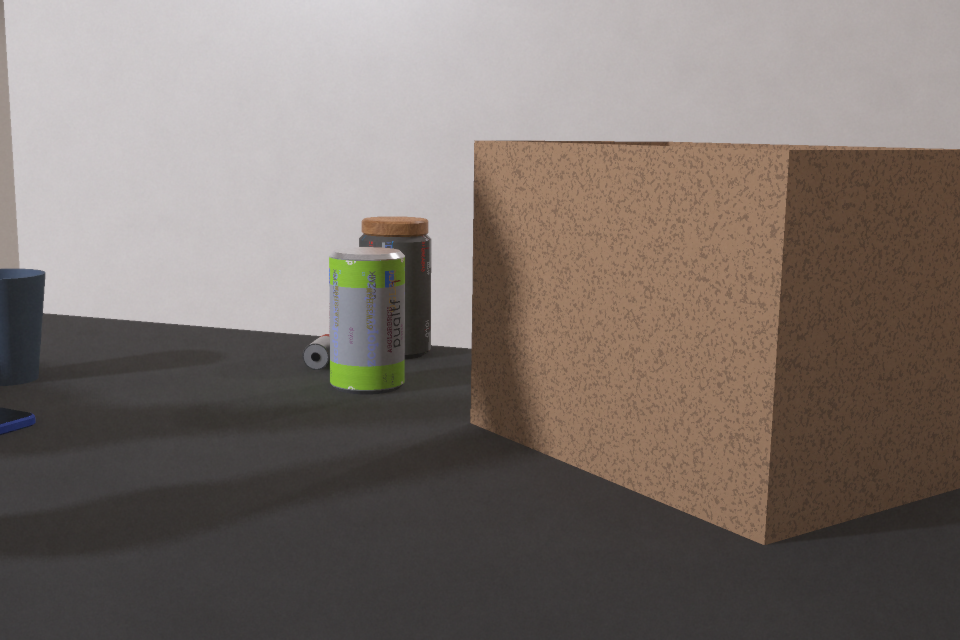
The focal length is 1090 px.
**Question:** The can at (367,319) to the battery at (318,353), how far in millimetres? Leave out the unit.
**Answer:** 121

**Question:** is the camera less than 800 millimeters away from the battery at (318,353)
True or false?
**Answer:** false

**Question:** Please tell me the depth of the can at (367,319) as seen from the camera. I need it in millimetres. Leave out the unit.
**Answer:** 927

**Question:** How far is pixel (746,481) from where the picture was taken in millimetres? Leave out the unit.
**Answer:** 618

